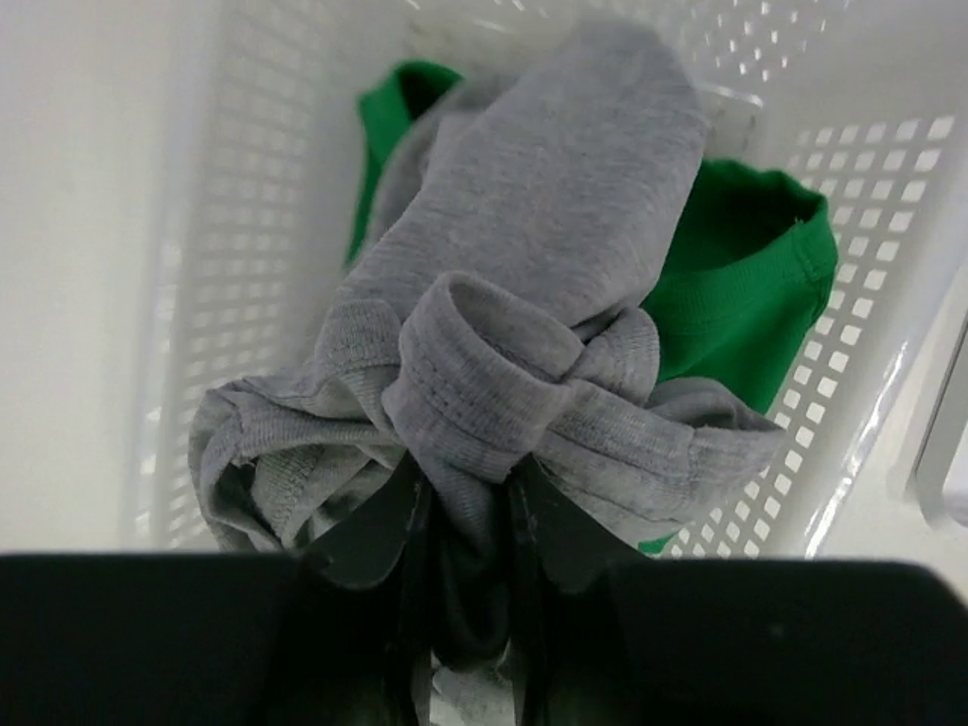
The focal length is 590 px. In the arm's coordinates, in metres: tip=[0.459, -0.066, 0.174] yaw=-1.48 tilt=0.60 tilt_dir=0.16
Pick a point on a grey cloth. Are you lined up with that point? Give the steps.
Grey cloth: pixel (462, 333)
Spot straight below the gripper: (478, 444)
Error right in the image ≈ -0.001 m
Error up in the image ≈ 0.036 m
Image right, in the arm's axes = (cos(yaw), sin(yaw)) = (cos(-1.48), sin(-1.48)) = (0.091, -0.996)
Image up, in the arm's axes = (-sin(yaw), cos(yaw)) = (0.996, 0.091)
Move = error right × image right + error up × image up = -0.001 × (0.091, -0.996) + 0.036 × (0.996, 0.091) = (0.036, 0.004) m
Target = tip + move = (0.459, -0.066) + (0.036, 0.004) = (0.495, -0.062) m
Distance to move = √(0.036² + 0.004²) = 0.036 m
Lined up (within 0.02 m)? 0.036 ≥ 0.02, so no
